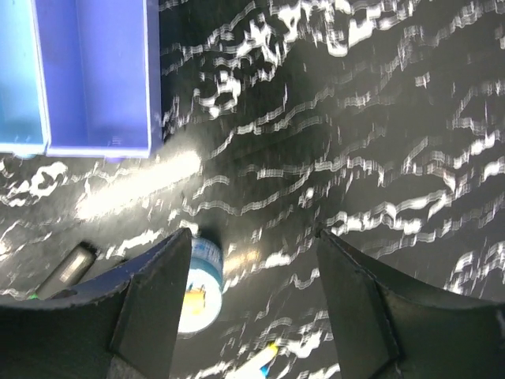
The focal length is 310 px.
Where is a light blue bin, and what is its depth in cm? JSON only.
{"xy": [24, 110], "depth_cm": 28.5}
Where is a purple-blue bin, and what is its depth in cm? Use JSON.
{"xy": [99, 43], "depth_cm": 27.7}
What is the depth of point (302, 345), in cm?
38.5
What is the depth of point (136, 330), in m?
0.082
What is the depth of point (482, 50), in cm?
31.4
